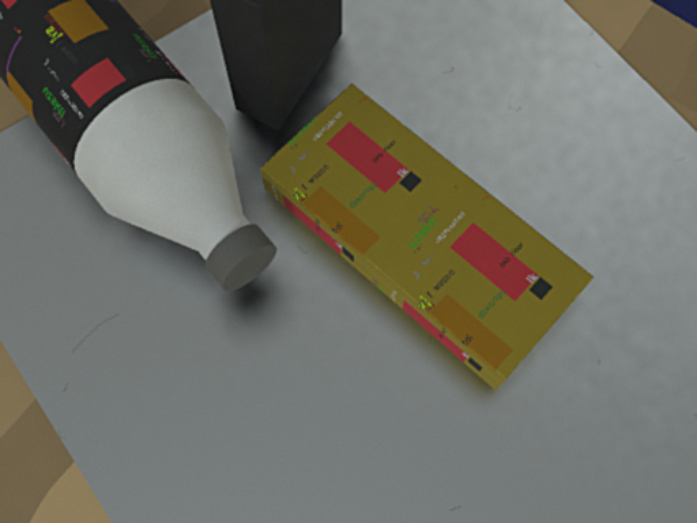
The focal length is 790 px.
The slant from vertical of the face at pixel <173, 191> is 58°.
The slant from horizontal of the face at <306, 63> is 90°.
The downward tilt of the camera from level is 70°.
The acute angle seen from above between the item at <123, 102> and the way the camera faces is 41°.
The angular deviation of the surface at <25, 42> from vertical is 60°.
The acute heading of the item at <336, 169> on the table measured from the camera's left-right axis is 43°.
